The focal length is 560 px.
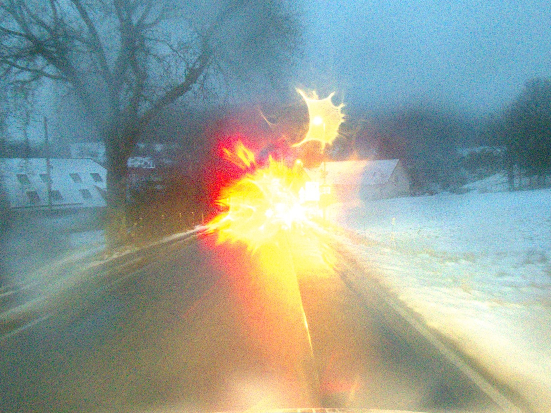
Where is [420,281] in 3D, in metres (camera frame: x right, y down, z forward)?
(2.52, 1.23, 9.53)

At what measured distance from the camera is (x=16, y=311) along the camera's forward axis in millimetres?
8409

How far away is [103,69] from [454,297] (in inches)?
824

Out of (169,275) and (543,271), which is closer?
(169,275)

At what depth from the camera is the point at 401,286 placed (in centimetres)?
934

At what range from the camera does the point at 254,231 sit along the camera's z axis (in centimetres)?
2954

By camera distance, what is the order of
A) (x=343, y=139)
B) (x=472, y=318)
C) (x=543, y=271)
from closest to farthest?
1. (x=472, y=318)
2. (x=543, y=271)
3. (x=343, y=139)

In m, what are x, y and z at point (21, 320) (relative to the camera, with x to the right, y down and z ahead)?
(-3.51, 1.50, 7.84)

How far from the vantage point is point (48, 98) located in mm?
22919

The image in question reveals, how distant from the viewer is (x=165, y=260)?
15.6 m

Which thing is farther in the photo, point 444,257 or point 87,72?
point 87,72

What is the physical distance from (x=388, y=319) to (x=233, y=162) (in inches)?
2541

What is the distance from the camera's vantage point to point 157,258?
1572cm

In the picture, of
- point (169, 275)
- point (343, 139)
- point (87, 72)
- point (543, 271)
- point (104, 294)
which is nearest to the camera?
point (104, 294)

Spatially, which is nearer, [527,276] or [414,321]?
[414,321]

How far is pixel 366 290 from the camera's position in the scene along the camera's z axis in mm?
9142

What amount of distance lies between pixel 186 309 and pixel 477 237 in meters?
18.1

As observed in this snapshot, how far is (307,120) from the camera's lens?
49838mm

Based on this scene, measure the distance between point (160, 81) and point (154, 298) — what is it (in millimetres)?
15227

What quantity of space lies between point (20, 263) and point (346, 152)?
3746cm

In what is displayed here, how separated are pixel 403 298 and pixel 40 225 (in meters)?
81.0

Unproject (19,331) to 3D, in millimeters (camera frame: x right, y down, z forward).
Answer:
(-3168, 1475, 7036)

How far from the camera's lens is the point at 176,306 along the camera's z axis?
26.0 feet
